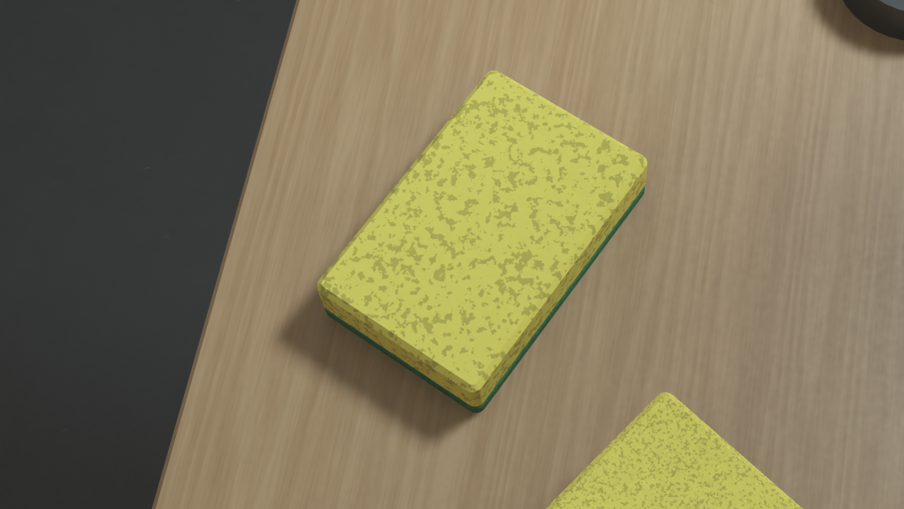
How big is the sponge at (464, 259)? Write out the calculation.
Actual size ≈ 11.2 cm
Edge pixels: (391, 358), (572, 114)
Apparent size = √((572 - 391)² + (358 - 114)²) = 304 px
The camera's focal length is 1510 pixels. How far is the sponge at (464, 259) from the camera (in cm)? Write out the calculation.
Depth = focal length · actual size / apparent size = 1510 · 11.2 / 304 = 55.6 cm
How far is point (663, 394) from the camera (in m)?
0.493
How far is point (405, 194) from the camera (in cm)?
54.8
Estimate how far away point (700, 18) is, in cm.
59.9
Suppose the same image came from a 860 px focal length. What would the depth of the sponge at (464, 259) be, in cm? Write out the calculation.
Depth = focal length · actual size / apparent size = 860 · 11.2 / 304 = 31.7 cm
